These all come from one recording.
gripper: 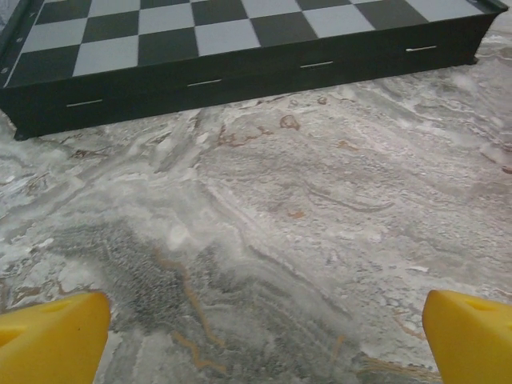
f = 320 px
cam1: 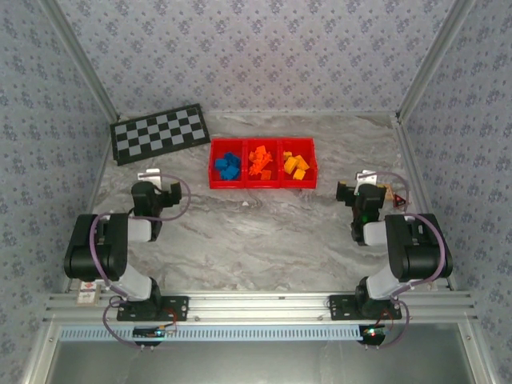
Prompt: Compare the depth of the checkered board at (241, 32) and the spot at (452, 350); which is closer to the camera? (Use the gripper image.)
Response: spot at (452, 350)

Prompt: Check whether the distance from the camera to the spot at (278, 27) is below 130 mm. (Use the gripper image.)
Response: no

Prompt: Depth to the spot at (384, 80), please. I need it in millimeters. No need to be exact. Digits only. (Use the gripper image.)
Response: 243

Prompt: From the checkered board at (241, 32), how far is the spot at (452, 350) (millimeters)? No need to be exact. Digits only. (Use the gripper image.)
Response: 213

